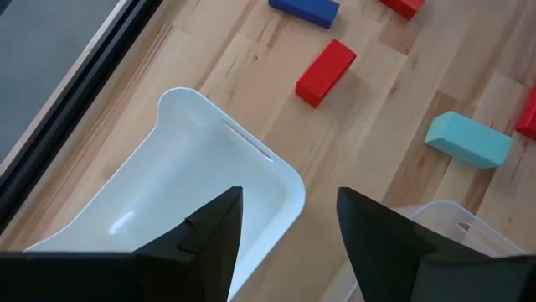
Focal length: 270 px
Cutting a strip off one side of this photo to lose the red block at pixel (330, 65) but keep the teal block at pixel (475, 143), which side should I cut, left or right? left
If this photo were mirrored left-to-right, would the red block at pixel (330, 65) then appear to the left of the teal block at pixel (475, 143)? no
